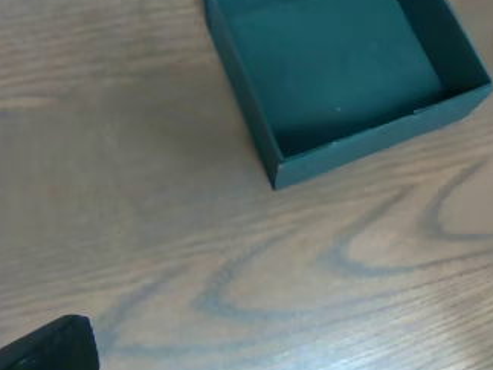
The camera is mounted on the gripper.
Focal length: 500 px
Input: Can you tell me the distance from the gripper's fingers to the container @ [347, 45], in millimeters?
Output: About 434 mm.
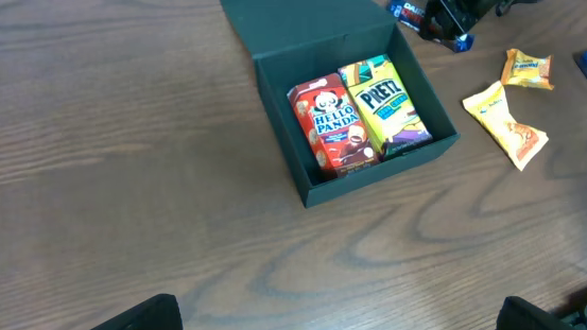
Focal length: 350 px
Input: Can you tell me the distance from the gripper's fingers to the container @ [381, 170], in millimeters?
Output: About 331 mm.
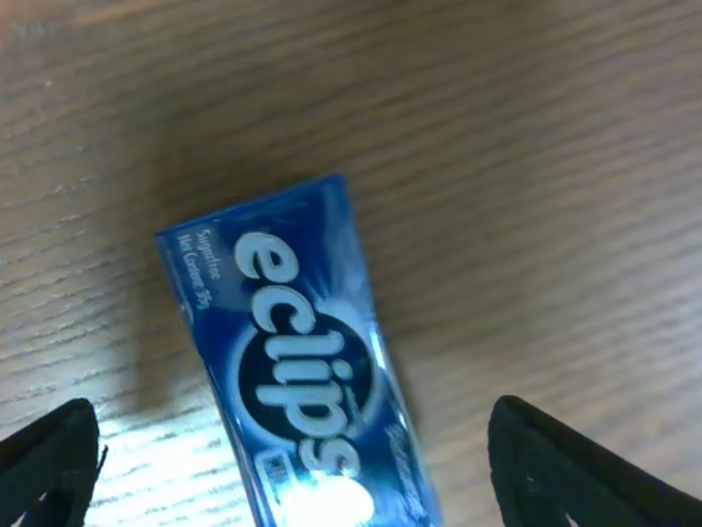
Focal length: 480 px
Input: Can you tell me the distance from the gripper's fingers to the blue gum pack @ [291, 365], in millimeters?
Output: About 15 mm.
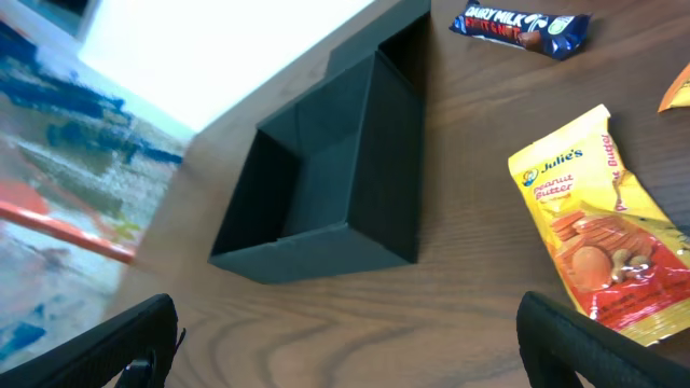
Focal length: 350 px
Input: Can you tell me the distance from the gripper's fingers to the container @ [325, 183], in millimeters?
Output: About 325 mm.
